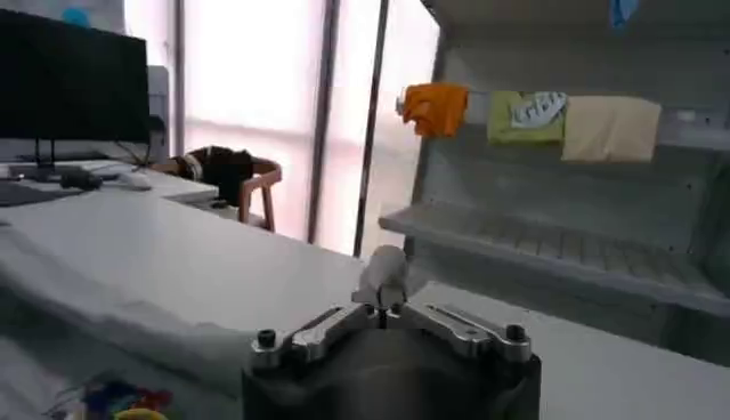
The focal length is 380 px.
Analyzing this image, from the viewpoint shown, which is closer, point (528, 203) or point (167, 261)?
point (167, 261)

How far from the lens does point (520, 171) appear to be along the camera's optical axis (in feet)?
4.428

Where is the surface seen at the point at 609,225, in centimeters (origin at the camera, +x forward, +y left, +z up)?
(124.0, -79.5, -2.7)

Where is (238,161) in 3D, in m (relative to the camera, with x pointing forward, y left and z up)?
(2.023, 0.699, 0.298)

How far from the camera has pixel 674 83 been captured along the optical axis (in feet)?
3.681

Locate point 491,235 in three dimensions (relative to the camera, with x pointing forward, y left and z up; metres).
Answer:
(1.142, -0.368, -0.055)

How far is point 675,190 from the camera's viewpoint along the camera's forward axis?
114.4 centimetres

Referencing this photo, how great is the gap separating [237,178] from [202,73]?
0.917m

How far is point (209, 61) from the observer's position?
93.95 inches

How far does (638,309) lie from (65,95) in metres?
1.839

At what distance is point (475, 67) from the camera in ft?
4.565

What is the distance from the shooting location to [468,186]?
1.449 metres

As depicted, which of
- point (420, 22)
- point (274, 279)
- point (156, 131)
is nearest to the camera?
point (274, 279)

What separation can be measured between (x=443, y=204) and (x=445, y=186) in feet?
0.254

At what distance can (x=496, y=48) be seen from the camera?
4.402ft

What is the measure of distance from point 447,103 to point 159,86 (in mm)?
2300

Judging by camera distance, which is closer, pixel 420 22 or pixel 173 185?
pixel 173 185

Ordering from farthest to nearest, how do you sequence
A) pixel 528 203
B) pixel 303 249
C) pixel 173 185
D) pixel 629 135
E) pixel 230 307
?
pixel 528 203 > pixel 173 185 > pixel 629 135 > pixel 303 249 > pixel 230 307

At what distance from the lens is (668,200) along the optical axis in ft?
3.789

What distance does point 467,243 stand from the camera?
3.560ft

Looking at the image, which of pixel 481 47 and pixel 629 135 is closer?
pixel 629 135

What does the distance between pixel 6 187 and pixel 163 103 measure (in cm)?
201.1

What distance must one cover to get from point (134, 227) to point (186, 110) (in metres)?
2.158
